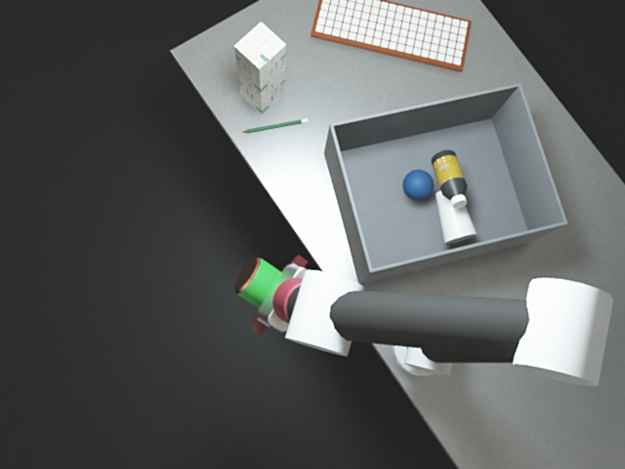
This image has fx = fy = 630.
| camera-to-bottle at (x=450, y=177) distance | 1.27 m |
| camera-to-keyboard at (x=395, y=30) distance | 1.44 m |
| camera-to-point at (x=35, y=39) distance | 2.12 m |
| camera-to-pen at (x=275, y=126) distance | 1.38 m |
| camera-to-point at (x=217, y=45) distance | 1.43 m |
| camera-to-ball at (x=418, y=185) distance | 1.31 m |
| the point at (x=500, y=223) range from camera | 1.37 m |
| line length the ball at (x=418, y=185) to the bottle at (x=450, y=177) | 0.07 m |
